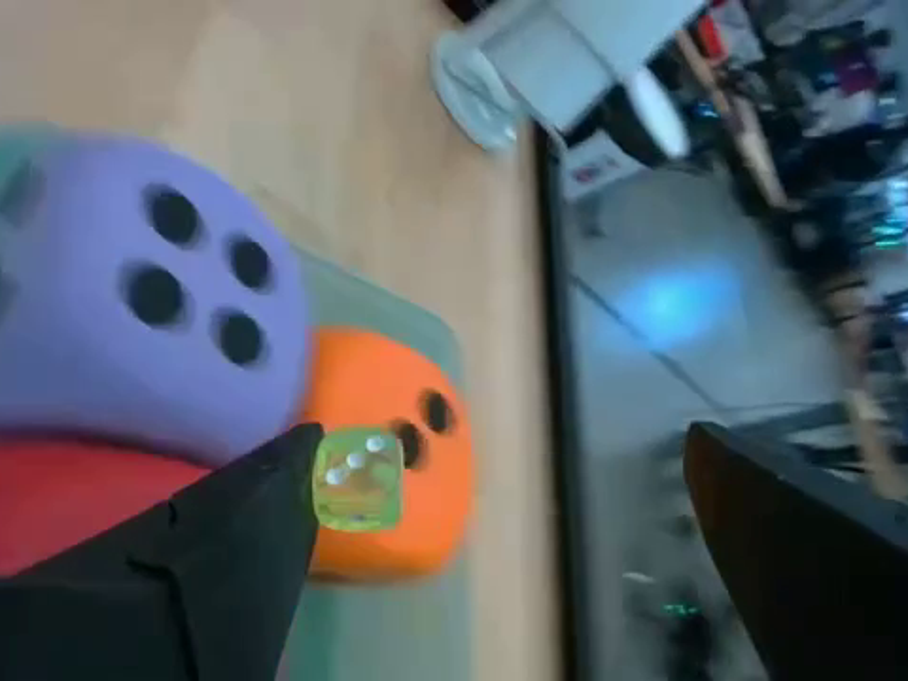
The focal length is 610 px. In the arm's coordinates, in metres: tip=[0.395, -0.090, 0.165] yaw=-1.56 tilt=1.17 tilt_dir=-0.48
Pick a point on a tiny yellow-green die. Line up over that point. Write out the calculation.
Tiny yellow-green die: pixel (354, 479)
Where the gripper would land: (113, 582)
Offset right in the image ≈ -0.022 m, ignoring height (the point only appears right of the landing spot because of the viewpoint)
Offset up in the image ≈ -0.009 m, ignoring height (the point only appears above the landing spot because of the viewpoint)
Image right, in the arm's axes = (cos(yaw), sin(yaw)) = (cos(-1.56), sin(-1.56)) = (0.011, -1.000)
Image up, in the arm's axes = (-sin(yaw), cos(yaw)) = (1.000, 0.011)
Move = offset right × image right + offset up × image up = -0.022 × (0.011, -1.000) + (-0.009) × (1.000, 0.011) = (-0.009, 0.022) m
Goal = tip + move = (0.395, -0.090) + (-0.009, 0.022) = (0.386, -0.068) m
Distance to move = √((-0.009)² + 0.022²) = 0.024 m
Already lined up (within 0.02 m)? 0.024 ≥ 0.02, so no
